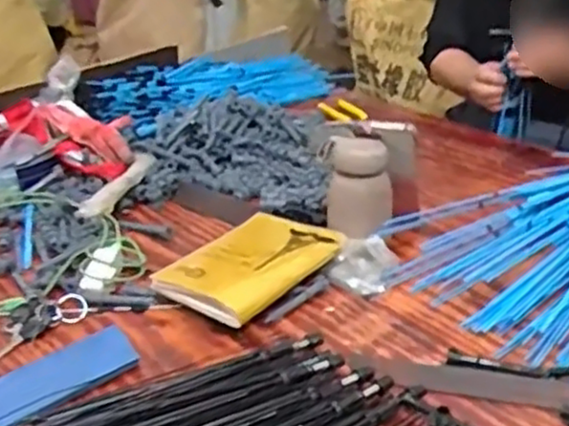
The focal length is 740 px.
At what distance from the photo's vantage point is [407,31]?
6.757 feet

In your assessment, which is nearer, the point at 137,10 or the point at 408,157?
the point at 408,157

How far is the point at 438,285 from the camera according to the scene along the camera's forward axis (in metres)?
0.87

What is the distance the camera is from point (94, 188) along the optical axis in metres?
1.03

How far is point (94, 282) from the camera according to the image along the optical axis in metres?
0.86

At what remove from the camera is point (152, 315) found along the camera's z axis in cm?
83.7

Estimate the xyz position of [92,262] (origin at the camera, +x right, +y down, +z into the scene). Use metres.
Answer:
(-0.235, 0.060, 0.891)

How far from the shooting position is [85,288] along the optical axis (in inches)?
33.88

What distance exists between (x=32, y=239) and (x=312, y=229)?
0.39 metres

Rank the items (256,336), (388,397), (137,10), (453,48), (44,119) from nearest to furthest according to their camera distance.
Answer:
1. (388,397)
2. (256,336)
3. (44,119)
4. (453,48)
5. (137,10)

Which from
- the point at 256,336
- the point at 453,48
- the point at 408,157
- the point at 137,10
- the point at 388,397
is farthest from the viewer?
the point at 137,10

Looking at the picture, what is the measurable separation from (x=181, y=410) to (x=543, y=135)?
940 mm

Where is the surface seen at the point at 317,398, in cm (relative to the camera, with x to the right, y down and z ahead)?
(3.1, 17.5, 69.0)

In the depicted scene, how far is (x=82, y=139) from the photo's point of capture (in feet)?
3.51

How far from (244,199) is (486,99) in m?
0.47

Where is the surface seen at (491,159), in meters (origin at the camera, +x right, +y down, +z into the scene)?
(0.316, -0.080, 1.173)

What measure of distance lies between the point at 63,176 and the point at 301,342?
0.48 meters

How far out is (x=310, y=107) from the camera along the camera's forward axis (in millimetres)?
1414

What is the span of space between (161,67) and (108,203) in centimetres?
48.3

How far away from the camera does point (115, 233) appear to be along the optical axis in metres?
0.96

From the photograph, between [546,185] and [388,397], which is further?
[546,185]

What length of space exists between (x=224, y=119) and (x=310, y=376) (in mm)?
592

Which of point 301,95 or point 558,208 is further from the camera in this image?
point 301,95
